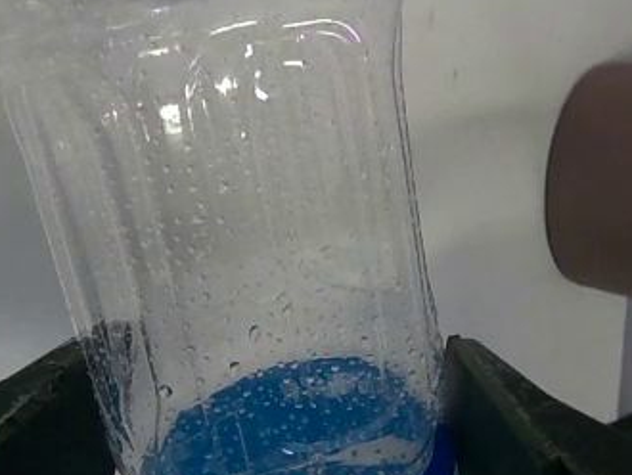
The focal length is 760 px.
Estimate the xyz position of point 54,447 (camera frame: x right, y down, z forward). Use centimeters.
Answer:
(-3.7, 3.0, 10.6)

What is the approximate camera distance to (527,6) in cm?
44.8

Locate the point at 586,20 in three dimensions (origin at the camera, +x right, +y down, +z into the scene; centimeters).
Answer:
(18.2, -14.6, 50.8)

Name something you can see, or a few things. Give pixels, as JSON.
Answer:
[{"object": "bottle", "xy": [261, 278]}]

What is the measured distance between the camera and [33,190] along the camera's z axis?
236 millimetres

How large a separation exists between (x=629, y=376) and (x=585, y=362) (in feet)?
0.37

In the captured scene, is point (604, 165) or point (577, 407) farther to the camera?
point (577, 407)

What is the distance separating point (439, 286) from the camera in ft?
1.36

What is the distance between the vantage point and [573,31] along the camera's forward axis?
0.50m

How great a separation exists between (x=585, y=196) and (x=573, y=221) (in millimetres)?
19

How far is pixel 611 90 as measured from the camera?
18.82 inches

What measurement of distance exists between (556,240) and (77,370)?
43.2cm

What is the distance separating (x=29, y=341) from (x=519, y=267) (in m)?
0.33

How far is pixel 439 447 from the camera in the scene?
13.2 centimetres

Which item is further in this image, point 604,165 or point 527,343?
point 527,343

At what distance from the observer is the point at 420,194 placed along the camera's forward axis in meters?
0.39

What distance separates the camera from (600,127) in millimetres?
469

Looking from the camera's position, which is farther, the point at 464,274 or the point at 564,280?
the point at 564,280
